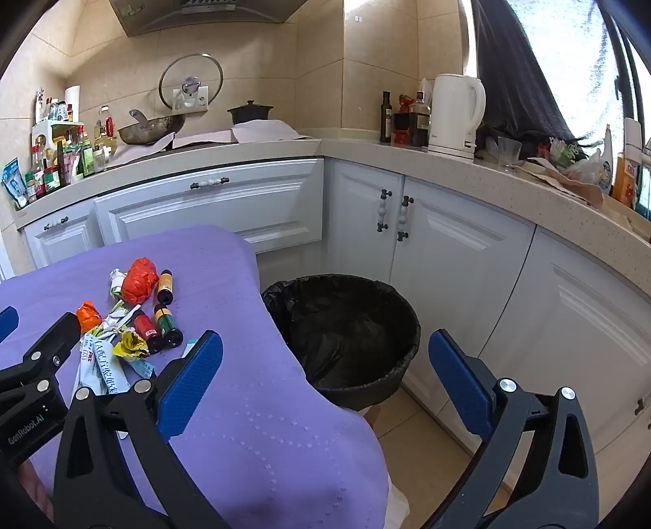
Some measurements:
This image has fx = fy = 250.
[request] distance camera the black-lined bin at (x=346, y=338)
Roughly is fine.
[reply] 50 cm
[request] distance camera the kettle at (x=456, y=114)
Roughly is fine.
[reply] 55 cm
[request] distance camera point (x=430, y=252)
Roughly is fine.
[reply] 55 cm
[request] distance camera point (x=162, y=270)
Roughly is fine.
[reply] 35 cm
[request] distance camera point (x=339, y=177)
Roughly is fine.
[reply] 80 cm
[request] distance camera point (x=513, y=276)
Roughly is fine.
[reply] 37 cm
